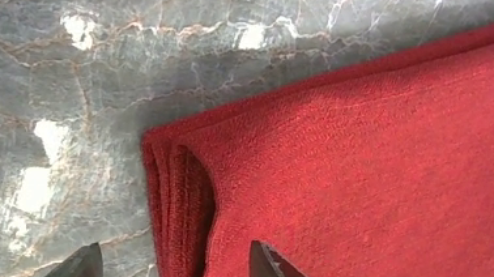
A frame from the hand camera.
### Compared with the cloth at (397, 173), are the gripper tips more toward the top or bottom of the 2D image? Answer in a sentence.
The gripper tips are closer to the bottom edge than the cloth at (397, 173).

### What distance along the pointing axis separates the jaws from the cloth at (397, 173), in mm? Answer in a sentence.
The cloth at (397, 173) is 80 mm ahead.

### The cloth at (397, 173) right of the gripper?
Yes.

